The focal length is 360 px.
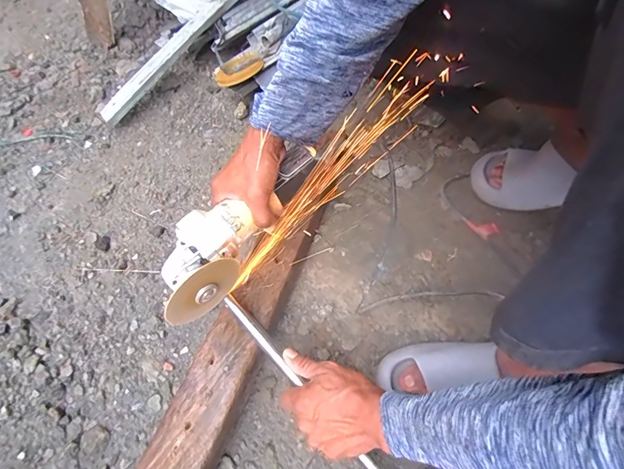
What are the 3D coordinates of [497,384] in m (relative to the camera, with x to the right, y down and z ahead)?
(0.167, 0.135, 0.323)

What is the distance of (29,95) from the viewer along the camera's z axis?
893 mm

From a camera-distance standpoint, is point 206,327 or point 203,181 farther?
point 203,181

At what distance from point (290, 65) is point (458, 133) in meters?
0.432

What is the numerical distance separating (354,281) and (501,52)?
0.363m

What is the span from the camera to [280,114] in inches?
16.51

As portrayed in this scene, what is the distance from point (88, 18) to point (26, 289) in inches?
28.66

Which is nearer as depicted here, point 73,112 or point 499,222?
point 499,222

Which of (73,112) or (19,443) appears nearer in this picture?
(19,443)

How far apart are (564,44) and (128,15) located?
1145mm

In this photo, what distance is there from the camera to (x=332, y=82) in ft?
1.374

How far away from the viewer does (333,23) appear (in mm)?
382

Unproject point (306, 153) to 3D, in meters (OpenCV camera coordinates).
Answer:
(-0.007, -0.109, 0.482)

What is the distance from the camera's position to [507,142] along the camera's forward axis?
689 mm

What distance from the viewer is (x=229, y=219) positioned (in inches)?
17.49

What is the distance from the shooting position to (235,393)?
434 mm

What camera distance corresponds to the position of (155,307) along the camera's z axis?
57.7 cm

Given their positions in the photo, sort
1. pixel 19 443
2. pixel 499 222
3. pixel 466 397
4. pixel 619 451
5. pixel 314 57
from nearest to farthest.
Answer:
pixel 619 451
pixel 466 397
pixel 314 57
pixel 19 443
pixel 499 222

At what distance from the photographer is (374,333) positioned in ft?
1.716

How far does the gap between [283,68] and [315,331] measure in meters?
0.360

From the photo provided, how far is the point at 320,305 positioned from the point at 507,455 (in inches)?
12.52

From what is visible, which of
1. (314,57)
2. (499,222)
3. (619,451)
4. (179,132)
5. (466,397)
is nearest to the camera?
(619,451)

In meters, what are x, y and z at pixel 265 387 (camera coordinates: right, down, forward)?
(-0.066, 0.217, 0.502)
